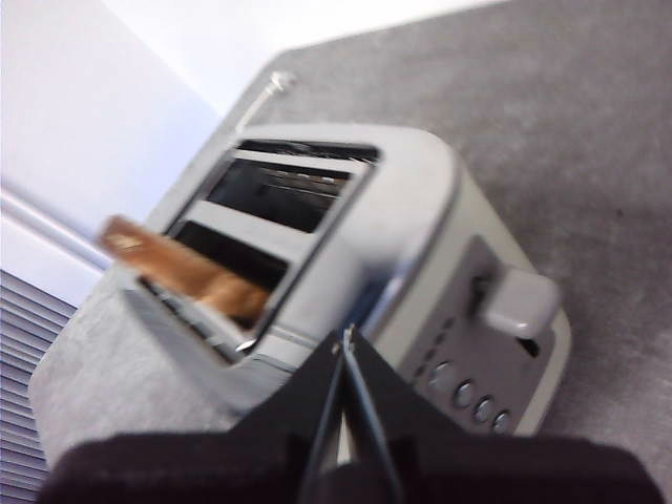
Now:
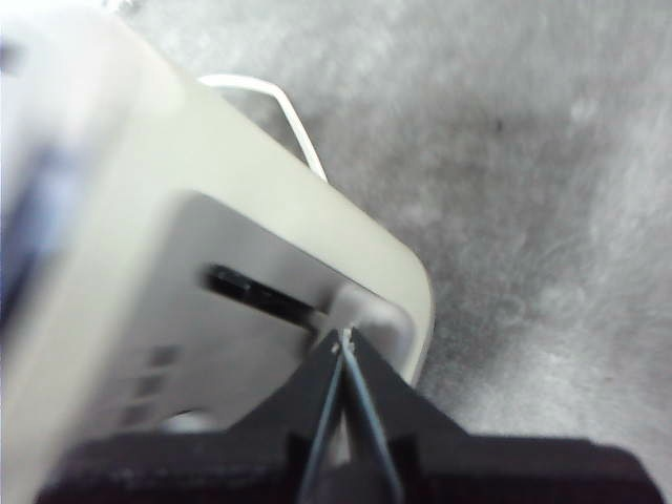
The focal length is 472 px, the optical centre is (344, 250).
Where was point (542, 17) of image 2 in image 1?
[654, 138]
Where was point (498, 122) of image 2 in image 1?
[618, 210]
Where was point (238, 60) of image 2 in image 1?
hidden
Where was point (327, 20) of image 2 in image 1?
[465, 122]
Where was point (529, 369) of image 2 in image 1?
[646, 389]
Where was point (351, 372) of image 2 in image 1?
on the gripper
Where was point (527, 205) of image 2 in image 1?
[644, 271]
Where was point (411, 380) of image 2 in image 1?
[555, 385]
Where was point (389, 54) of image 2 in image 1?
[522, 152]
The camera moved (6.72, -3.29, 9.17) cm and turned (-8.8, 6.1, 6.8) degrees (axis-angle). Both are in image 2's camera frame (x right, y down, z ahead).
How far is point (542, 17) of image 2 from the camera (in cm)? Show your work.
Same point in image 1: (654, 138)
Lens distortion: small
Corrected for the turn = (654, 138) rotated by (8.8, -6.1, -6.8) degrees = (582, 34)
Parallax in x = 582 - 542 = 40 px
Pixels from centre = 582 - 344 = 238 px
Depth = (focal length · move right - pixels from centre · move ahead) / parallax = (472 · 6.72 - 238 · 9.17) / 40 = (3171.84 - 2182.46) / 40 = 989.38 / 40 = 24.7 cm
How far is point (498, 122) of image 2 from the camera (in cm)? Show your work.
Same point in image 1: (618, 210)
Lens distortion: small
Corrected for the turn = (618, 210) rotated by (8.8, -6.1, -6.8) degrees = (551, 111)
Parallax in x = 551 - 498 = 53 px
Pixels from centre = 551 - 344 = 207 px
Depth = (focal length · move right - pixels from centre · move ahead) / parallax = (472 · 6.72 - 207 · 9.17) / 53 = (3171.84 - 1898.19) / 53 = 1273.65 / 53 = 24.0 cm
